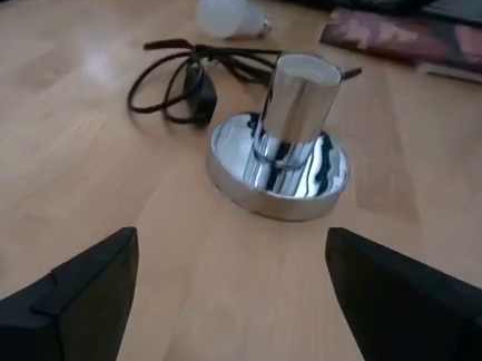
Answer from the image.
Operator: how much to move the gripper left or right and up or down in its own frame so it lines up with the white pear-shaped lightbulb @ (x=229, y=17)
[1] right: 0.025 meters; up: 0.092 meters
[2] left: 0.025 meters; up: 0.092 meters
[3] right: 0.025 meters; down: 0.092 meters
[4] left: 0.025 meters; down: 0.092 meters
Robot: 1
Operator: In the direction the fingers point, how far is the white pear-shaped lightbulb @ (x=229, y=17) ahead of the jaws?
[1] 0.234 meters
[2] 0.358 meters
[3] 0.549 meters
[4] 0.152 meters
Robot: 2
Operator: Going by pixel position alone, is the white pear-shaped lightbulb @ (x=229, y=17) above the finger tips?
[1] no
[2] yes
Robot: 2
